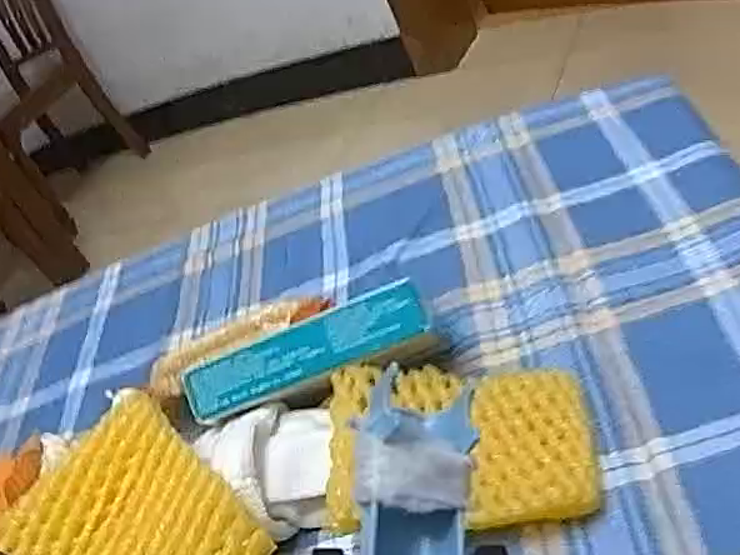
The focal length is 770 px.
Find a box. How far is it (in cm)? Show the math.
Position in the image: (375, 328)
Edge pixels: (191, 409), (428, 311)
Size in pixels = √((428 − 191)² + (409 − 311)²) = 256 px
Actual size ≈ 9.0 cm
Depth = focal length × actual size ÷ size in pixels = 770 × 9.0 ÷ 256 = 27.1 cm
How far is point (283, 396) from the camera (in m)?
0.27
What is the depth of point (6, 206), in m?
1.51
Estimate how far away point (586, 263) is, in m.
0.30
